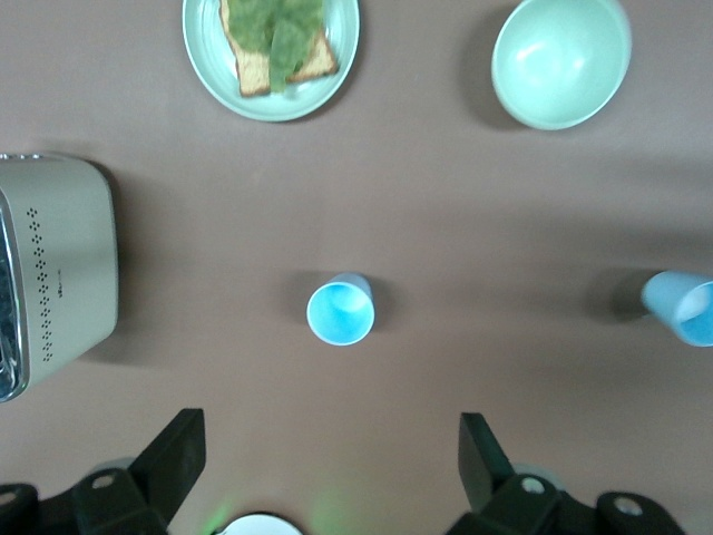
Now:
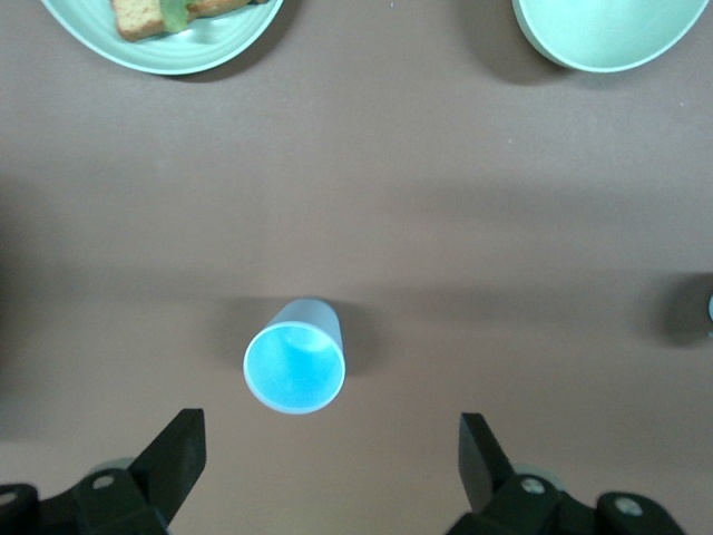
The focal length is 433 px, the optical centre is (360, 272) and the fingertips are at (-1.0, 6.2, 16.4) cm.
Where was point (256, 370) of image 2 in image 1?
[314, 314]
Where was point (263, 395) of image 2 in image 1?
[318, 330]
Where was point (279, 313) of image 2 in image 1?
[331, 279]
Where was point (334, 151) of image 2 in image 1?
[373, 172]
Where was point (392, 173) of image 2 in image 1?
[412, 189]
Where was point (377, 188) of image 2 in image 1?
[401, 199]
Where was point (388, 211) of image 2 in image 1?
[408, 215]
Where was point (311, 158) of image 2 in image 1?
[357, 177]
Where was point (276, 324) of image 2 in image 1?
[330, 283]
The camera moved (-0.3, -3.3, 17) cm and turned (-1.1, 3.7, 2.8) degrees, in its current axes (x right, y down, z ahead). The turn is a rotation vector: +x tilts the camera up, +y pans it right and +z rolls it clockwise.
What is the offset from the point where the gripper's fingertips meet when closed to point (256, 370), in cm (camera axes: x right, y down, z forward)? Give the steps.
Match in image 1: (314, 314)
Lens distortion: small
Without the rotation = (314, 314) rotated by (1.1, -3.7, -2.8) degrees = (288, 309)
Shift in y = 309 − 370 = -61 px
Pixels from centre = 309 − 272 = 37 px
Depth = (focal length × move down − pixels from centre × move ahead) / shift = (433 × (-3.3) − 37 × 17) / (-61) = (-1428.9 − 629) / (-61) = -2057.9 / (-61) = 33.7 cm
Right of the camera = (x − centre x) × depth / focal length = (256 − 360) × 33.7 / 433 = -8.1 cm
Down from the camera = (y − centre y) × depth / focal length = (370 − 272) × 33.7 / 433 = 7.6 cm
Offset = (right, down, depth) − fingertips = (-8.1, 7.6, 33.7) − (-1.0, 6.2, 16.4) = (-7.1, 1.4, 17.3) cm
If I closed now, would that point be between the fingertips? no
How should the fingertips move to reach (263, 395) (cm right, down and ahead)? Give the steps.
Match in image 1: (318, 330)
Lens distortion: small
Without the rotation = (318, 330) rotated by (1.1, -3.7, -2.8) degrees = (292, 325)
Shift in y = 325 − 395 = -70 px
Pixels from centre = 325 − 272 = 53 px
Depth = (focal length × move down − pixels from centre × move ahead) / shift = (433 × (-3.3) − 53 × 17) / (-70) = (-1428.9 − 901) / (-70) = -2329.9 / (-70) = 33.3 cm
Right of the camera = (x − centre x) × depth / focal length = (263 − 360) × 33.3 / 433 = -7.5 cm
Down from the camera = (y − centre y) × depth / focal length = (395 − 272) × 33.3 / 433 = 9.5 cm
Offset = (right, down, depth) − fingertips = (-7.5, 9.5, 33.3) − (-1.0, 6.2, 16.4) = (-6.5, 3.3, 16.9) cm
If I closed now, would that point be between the fingertips? no
